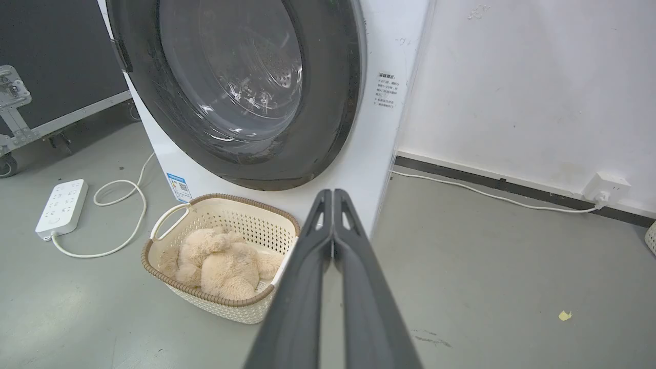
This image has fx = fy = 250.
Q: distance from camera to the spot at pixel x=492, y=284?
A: About 65cm from the camera.
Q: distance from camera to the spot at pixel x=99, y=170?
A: About 95cm from the camera.
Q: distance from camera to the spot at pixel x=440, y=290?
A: About 63cm from the camera.
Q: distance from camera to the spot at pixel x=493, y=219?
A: About 83cm from the camera.
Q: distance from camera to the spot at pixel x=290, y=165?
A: About 45cm from the camera.
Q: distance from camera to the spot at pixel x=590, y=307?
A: About 59cm from the camera.
